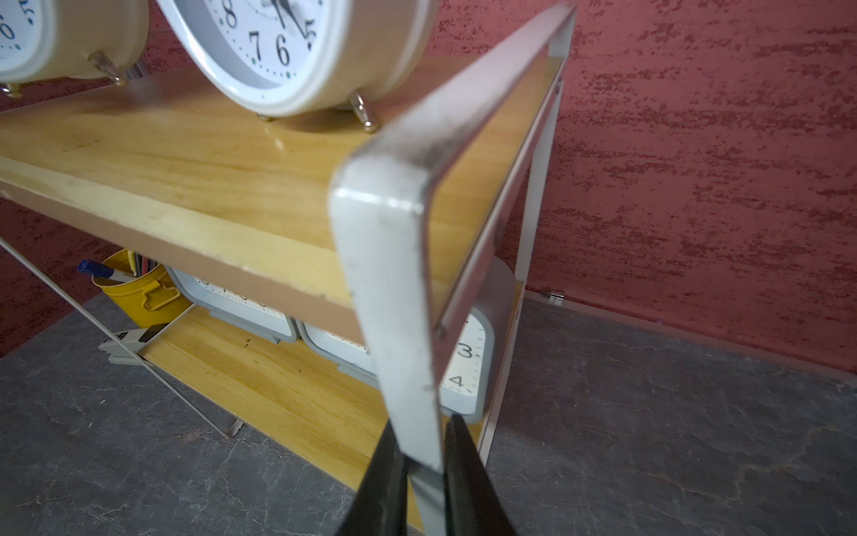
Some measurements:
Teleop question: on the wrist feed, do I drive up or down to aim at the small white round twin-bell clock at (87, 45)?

up

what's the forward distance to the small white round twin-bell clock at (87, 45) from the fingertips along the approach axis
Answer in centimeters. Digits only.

9.7

